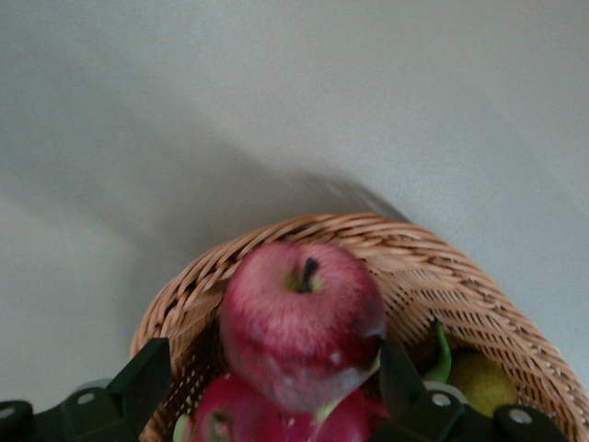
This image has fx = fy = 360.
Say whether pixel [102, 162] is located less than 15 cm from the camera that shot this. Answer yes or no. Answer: no
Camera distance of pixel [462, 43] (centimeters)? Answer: Pixel [462, 43] sits about 22 cm away.
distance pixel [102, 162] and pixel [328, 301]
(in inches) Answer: My estimate is 7 in.
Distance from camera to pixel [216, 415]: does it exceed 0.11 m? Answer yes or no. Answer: yes
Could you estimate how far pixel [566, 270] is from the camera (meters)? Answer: Roughly 0.28 m from the viewpoint.
